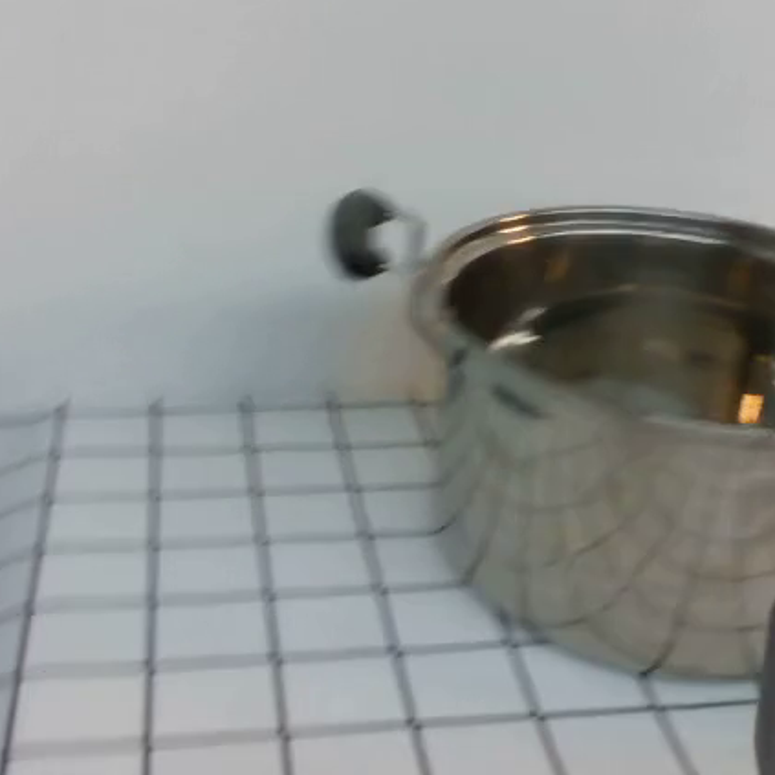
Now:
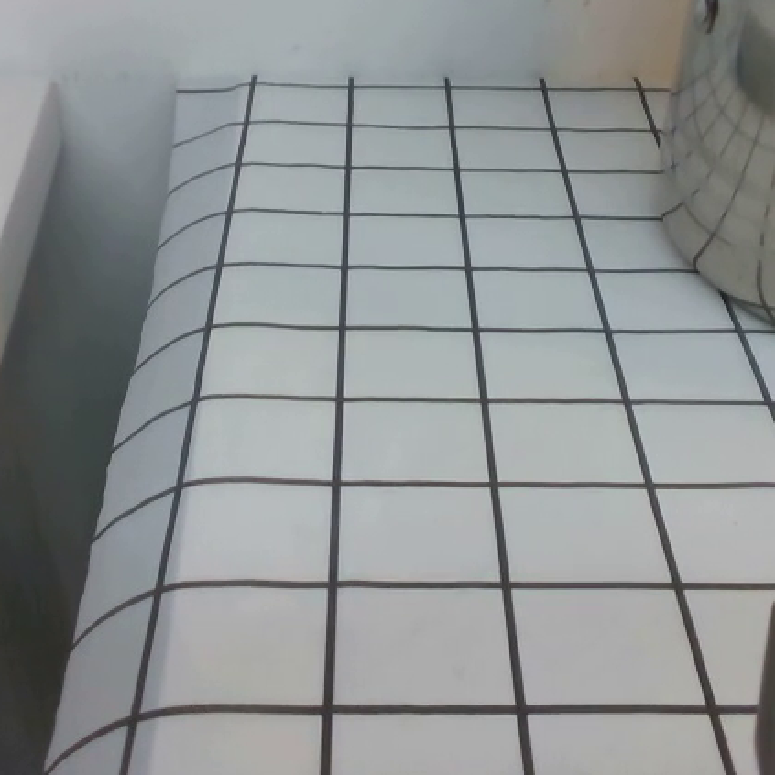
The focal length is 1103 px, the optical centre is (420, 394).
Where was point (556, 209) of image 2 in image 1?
[346, 528]
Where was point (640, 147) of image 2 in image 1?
[416, 462]
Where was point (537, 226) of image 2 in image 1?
[330, 546]
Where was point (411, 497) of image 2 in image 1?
out of view
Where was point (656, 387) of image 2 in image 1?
[442, 705]
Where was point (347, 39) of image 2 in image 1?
[151, 370]
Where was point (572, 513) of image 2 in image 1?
out of view
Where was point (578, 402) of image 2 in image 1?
[370, 731]
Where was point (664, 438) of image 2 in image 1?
[449, 761]
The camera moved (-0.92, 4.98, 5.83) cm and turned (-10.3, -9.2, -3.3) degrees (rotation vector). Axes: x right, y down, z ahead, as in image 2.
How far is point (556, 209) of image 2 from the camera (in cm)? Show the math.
Same point in image 1: (346, 528)
Lens distortion: small
Corrected for the turn = (346, 528) rotated by (10.3, 9.2, 3.3) degrees = (522, 329)
Disparity in y = 329 - 209 = 120 px
Pixels from centre = 329 - 394 = -65 px
Depth = (focal length × move down - pixels from centre × move ahead) / disparity = (1103 × 4.98 - (-65) × 5.83) / 120 = (5492.94 - (-378.95)) / 120 = 5871.89 / 120 = 48.9 cm
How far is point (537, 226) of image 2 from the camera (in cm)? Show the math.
Same point in image 1: (330, 546)
Lens distortion: small
Corrected for the turn = (330, 546) rotated by (10.3, 9.2, 3.3) degrees = (505, 346)
Disparity in y = 346 - 226 = 120 px
Pixels from centre = 346 - 394 = -48 px
Depth = (focal length × move down - pixels from centre × move ahead) / disparity = (1103 × 4.98 - (-48) × 5.83) / 120 = (5492.94 - (-279.84)) / 120 = 5772.78 / 120 = 48.1 cm
